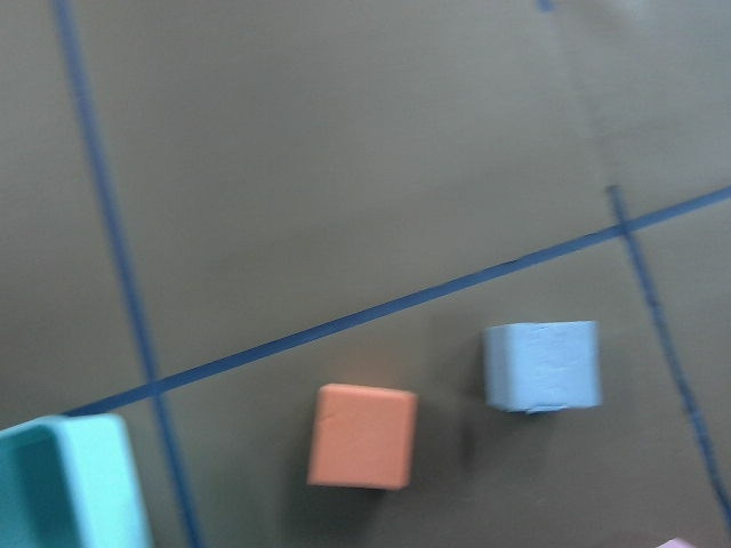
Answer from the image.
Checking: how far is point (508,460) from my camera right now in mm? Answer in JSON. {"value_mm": 415}
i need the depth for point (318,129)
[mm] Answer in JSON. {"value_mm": 440}
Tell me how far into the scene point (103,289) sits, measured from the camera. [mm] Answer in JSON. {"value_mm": 413}
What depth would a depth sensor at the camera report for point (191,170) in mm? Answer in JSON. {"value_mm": 429}
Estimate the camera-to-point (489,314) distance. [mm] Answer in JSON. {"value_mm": 430}
